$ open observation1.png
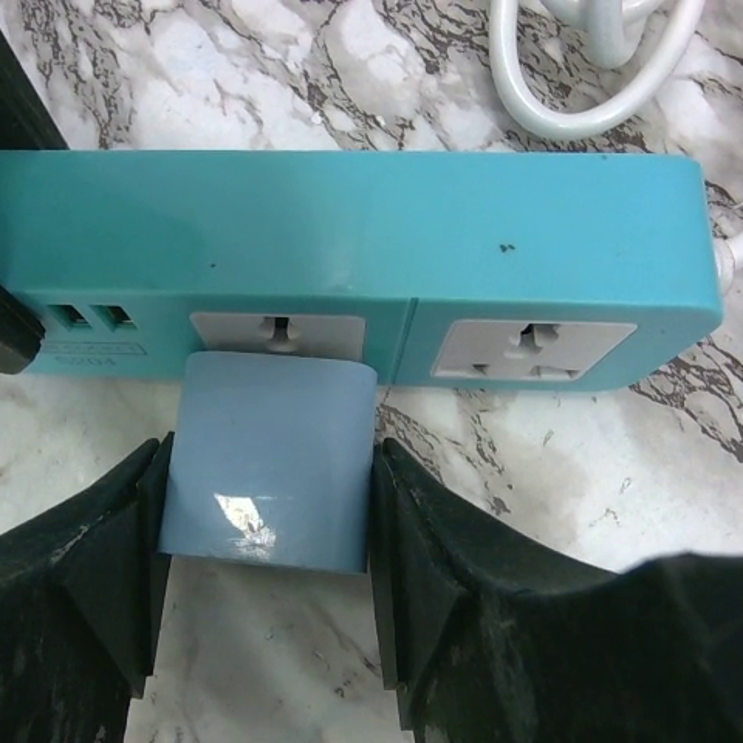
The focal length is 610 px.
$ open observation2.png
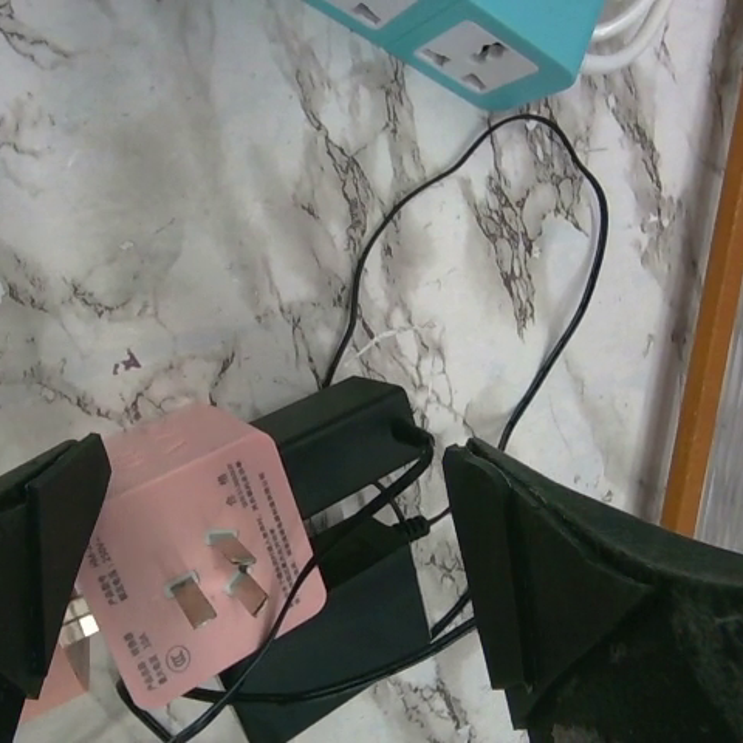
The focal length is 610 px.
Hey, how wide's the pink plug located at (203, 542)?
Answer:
58 mm.
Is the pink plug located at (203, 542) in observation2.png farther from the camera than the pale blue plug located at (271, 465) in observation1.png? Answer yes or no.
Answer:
Yes.
